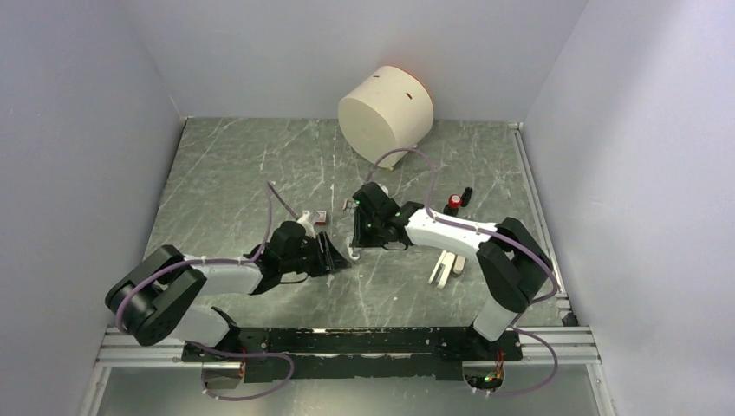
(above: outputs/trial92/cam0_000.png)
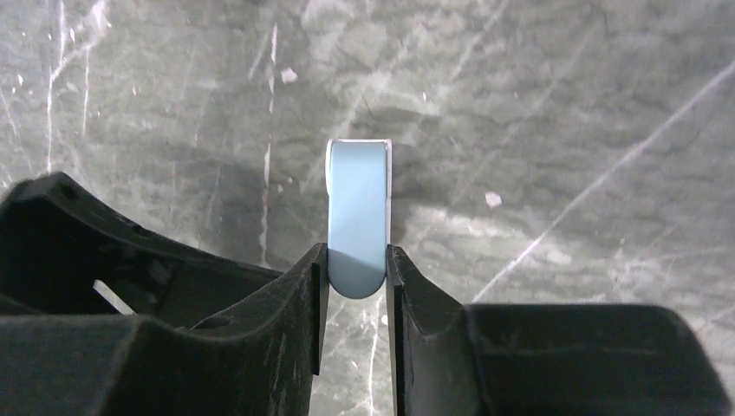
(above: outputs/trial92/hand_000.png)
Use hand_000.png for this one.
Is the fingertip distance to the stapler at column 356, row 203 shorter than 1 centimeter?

Nope

